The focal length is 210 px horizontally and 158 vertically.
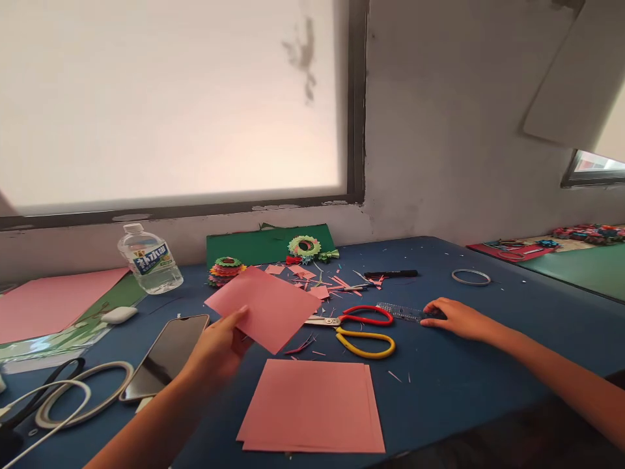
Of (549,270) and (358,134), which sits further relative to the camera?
(549,270)

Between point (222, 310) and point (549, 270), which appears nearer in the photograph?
point (222, 310)

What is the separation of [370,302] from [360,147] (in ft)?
2.021

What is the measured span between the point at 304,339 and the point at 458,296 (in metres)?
0.362

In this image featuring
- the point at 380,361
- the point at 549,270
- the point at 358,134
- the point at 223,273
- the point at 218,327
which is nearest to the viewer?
the point at 218,327

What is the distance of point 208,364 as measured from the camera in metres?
0.244

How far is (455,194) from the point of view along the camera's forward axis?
85.5 cm

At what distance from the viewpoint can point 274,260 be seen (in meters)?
0.675

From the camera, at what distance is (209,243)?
691mm

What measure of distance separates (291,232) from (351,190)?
0.967 feet

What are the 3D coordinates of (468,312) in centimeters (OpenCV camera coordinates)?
(25.5, 17.0, 33.5)

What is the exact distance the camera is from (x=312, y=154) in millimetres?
663

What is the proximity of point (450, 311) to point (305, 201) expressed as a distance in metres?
0.562

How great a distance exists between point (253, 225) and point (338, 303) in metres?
0.434

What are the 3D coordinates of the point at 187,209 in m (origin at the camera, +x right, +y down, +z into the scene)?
(-0.387, -0.106, 0.677)

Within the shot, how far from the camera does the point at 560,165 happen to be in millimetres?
892

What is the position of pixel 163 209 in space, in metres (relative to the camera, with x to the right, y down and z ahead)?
(-0.455, -0.102, 0.670)

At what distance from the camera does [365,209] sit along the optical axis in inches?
30.83

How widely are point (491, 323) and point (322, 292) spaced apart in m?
0.309

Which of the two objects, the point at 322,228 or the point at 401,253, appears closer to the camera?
the point at 401,253

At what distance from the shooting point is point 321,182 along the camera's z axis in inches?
27.90

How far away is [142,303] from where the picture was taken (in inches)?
20.30

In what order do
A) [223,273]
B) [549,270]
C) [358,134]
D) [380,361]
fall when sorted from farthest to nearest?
[549,270], [358,134], [223,273], [380,361]
